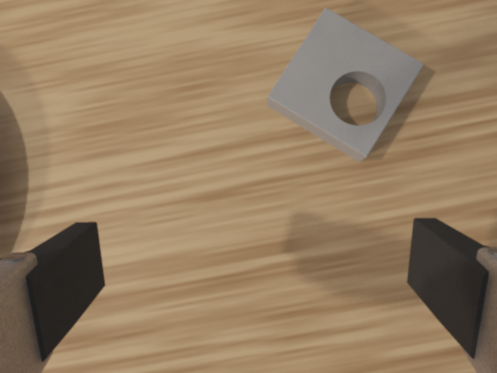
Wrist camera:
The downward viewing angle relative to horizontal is 84 degrees.
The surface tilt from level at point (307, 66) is 0 degrees.
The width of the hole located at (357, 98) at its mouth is 3.1 centimeters.
